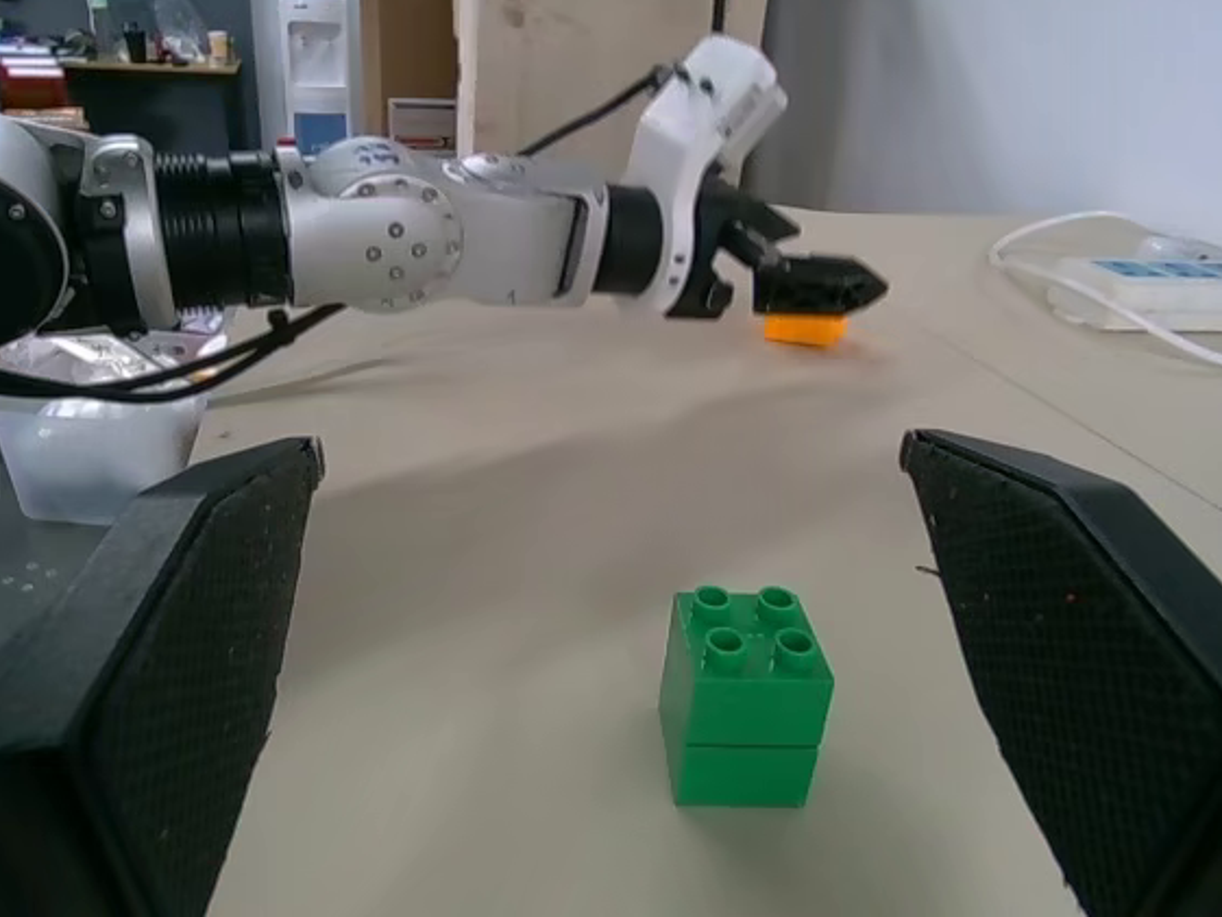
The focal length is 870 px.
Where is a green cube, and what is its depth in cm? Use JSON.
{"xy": [748, 695], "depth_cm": 18.5}
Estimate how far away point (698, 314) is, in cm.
39.3
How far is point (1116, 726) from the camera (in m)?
0.066
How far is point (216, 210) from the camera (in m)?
0.288
